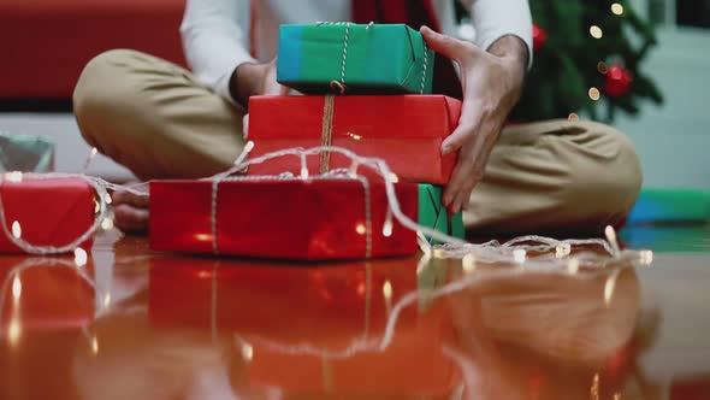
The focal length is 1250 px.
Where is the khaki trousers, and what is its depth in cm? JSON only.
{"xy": [208, 141], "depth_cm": 174.8}
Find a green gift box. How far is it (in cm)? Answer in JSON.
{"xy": [354, 59], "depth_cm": 140.3}
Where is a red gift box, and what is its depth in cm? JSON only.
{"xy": [279, 219], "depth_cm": 127.5}
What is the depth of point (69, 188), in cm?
133.7
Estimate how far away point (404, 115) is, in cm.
142.5
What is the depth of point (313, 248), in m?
1.272
